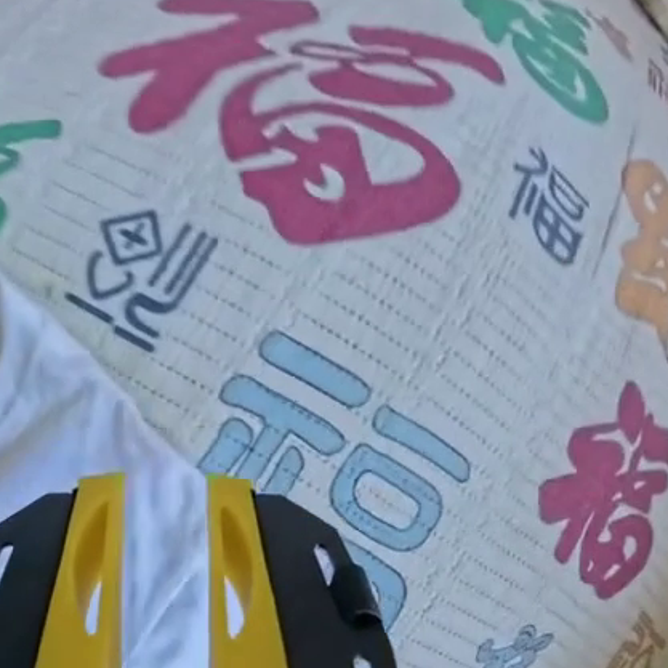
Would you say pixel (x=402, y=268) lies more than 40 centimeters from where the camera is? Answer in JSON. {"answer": false}
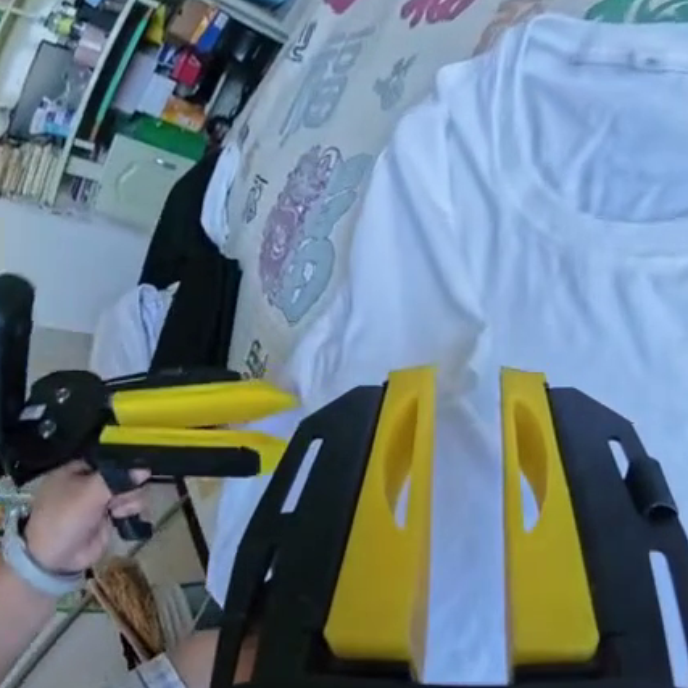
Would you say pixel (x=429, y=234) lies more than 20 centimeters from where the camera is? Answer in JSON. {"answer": true}
